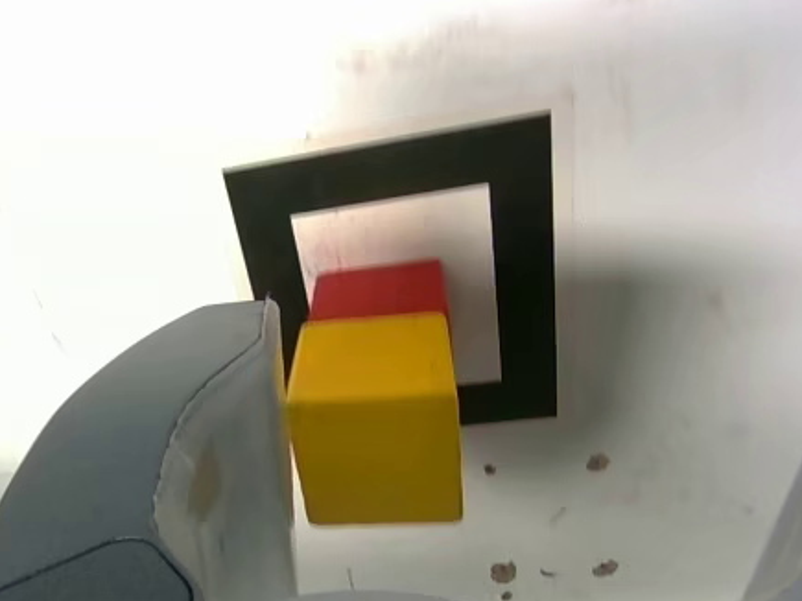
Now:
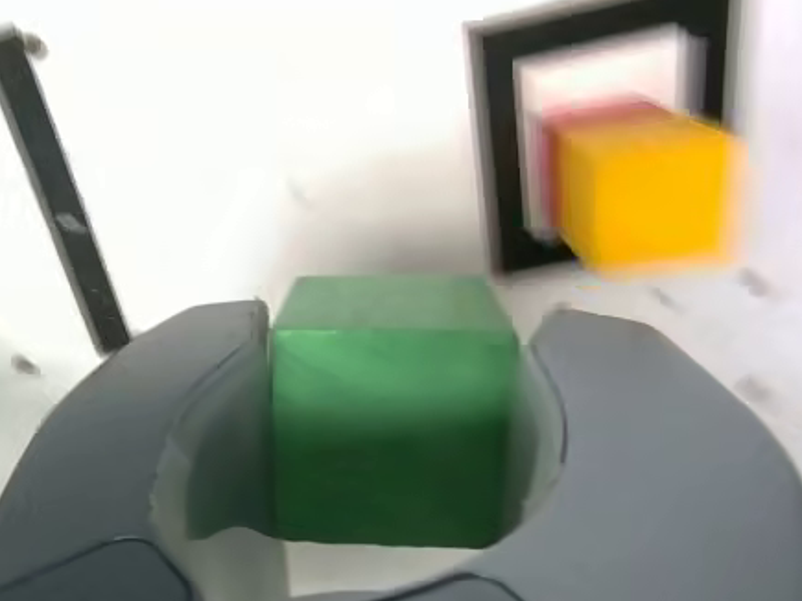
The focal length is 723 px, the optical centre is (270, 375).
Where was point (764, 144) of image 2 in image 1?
[587, 321]
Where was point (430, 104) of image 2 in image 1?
[194, 255]
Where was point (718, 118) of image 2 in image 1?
[531, 290]
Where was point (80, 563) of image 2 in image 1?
on the gripper
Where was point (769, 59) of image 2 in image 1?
[587, 231]
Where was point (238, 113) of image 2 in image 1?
out of view
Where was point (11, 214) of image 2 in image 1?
out of view
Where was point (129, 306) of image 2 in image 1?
out of view
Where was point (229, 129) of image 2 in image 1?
out of view
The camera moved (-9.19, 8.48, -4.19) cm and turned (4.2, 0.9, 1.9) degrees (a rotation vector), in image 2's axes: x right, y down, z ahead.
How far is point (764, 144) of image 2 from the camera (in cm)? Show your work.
Same point in image 1: (587, 321)
Lens distortion: small
Without the rotation = (587, 321) rotated by (-4.2, -0.9, -1.9) degrees = (571, 364)
Shift in y = 364 - 144 = 220 px
Pixels from centre = 364 - 375 = -11 px
Depth = (focal length * move down - pixels from centre * move ahead) / shift = (723 * 8.48 - (-11) * (-4.19)) / 220 = (6131.04 - 46.09) / 220 = 6084.95 / 220 = 27.7 cm
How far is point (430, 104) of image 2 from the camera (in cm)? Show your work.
Same point in image 1: (194, 255)
Lens distortion: small
Without the rotation = (194, 255) rotated by (-4.2, -0.9, -1.9) degrees = (180, 311)
Shift in x = 180 - 430 = -250 px
Pixels from centre = 180 - 270 = -90 px
Depth = (focal length * move right - pixels from centre * move ahead) / shift = (723 * (-9.19) - (-90) * (-4.19)) / (-250) = (-6644.37 - 377.1) / (-250) = -7021.47 / (-250) = 28.1 cm
